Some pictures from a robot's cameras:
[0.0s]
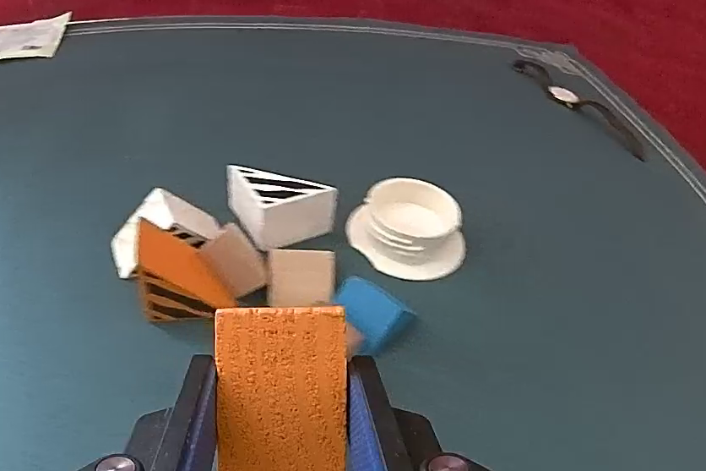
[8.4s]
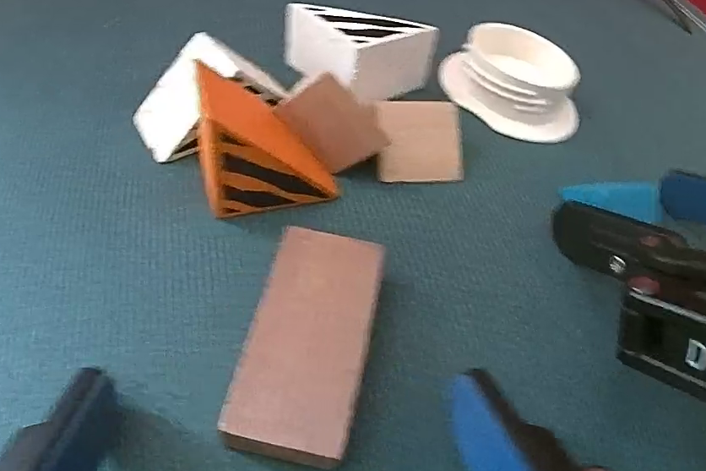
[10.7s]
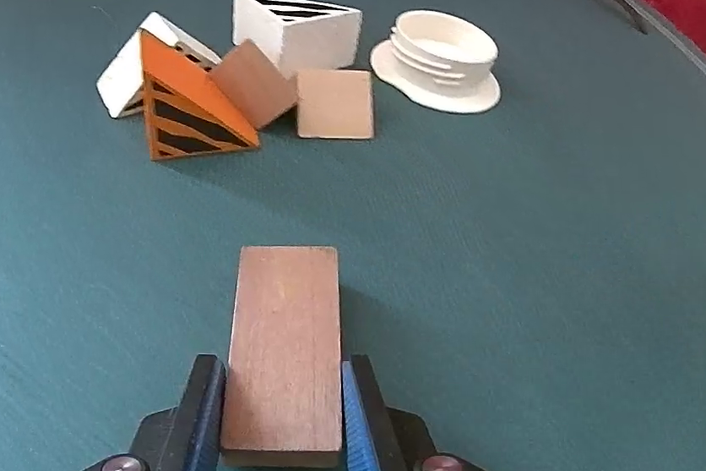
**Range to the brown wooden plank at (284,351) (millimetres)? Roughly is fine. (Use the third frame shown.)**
The z-distance from the camera to the brown wooden plank at (284,351) is 120 millimetres.

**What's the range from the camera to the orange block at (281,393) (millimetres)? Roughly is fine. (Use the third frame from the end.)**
Measured from the camera, the orange block at (281,393) is 108 millimetres away.

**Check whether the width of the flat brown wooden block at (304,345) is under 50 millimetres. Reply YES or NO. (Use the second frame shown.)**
YES

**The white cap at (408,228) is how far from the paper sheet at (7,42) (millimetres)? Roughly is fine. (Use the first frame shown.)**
The estimated distance from the white cap at (408,228) to the paper sheet at (7,42) is 466 millimetres.

